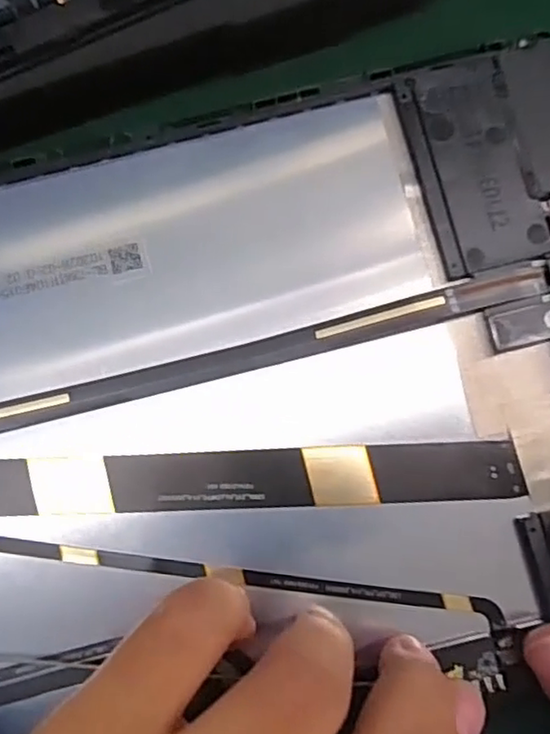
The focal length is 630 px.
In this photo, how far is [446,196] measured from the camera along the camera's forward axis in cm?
16.4

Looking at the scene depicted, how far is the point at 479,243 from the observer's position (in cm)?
16.2

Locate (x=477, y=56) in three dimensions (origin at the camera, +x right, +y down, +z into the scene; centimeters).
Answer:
(4.7, -7.4, 17.3)

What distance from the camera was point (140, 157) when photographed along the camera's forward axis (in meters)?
0.160

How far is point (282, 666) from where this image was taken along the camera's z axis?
0.102 metres

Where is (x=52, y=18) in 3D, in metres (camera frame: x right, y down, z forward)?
(-0.058, -0.086, 0.163)

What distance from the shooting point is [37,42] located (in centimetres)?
16.1

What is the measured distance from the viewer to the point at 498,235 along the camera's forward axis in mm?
163

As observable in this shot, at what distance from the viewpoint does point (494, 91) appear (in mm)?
170

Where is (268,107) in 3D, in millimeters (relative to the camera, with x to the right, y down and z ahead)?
(-4, -62, 165)

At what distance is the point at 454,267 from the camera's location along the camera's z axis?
162 millimetres

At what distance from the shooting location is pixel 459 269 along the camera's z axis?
161mm
